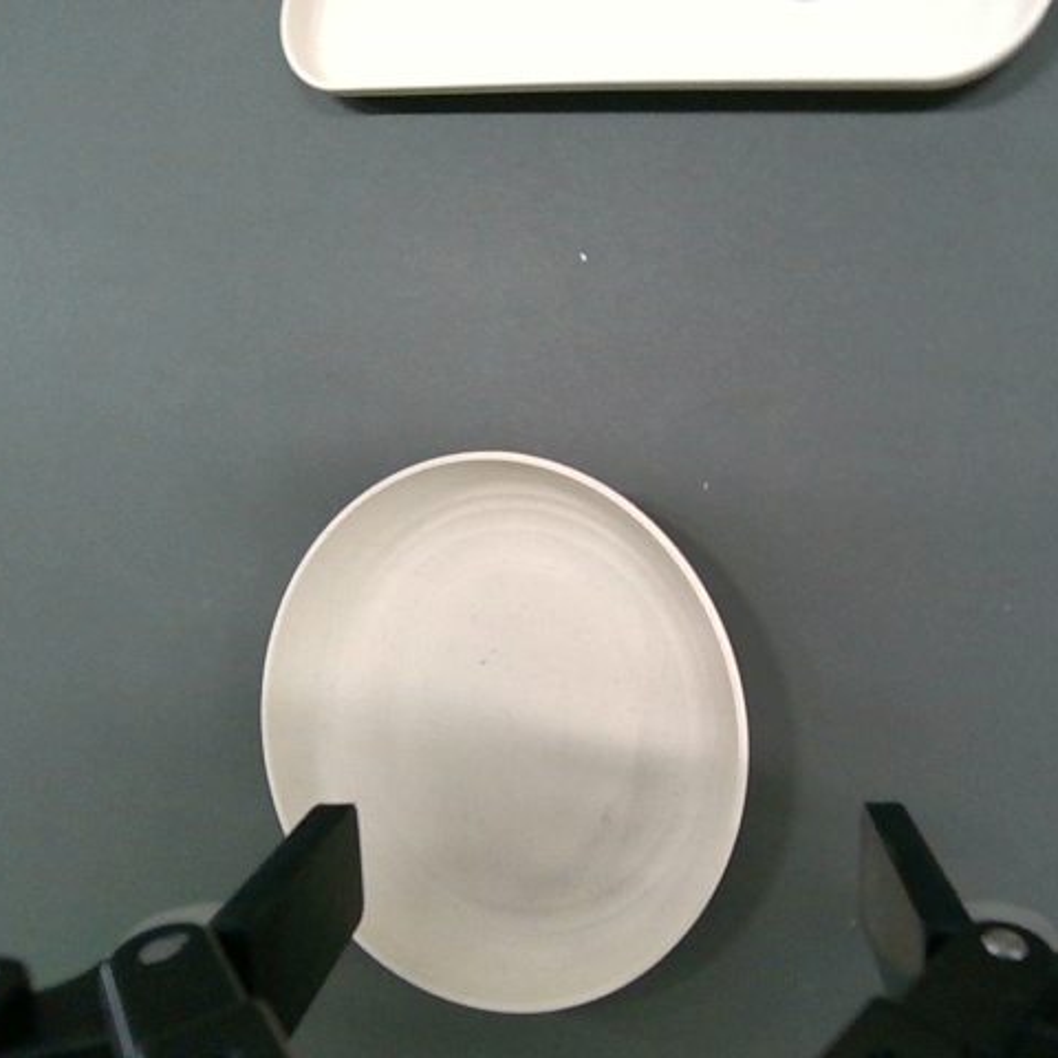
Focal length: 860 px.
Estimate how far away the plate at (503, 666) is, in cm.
30.7
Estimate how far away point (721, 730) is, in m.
0.288
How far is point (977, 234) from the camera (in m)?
0.280
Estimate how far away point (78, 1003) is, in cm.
10.4
